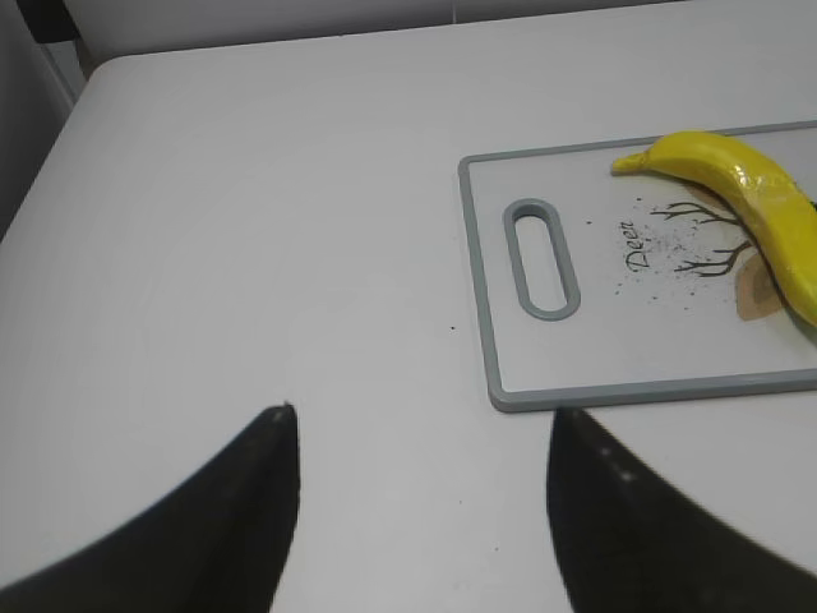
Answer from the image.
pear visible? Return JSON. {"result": false}
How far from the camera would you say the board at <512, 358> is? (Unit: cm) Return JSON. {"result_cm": 38.7}
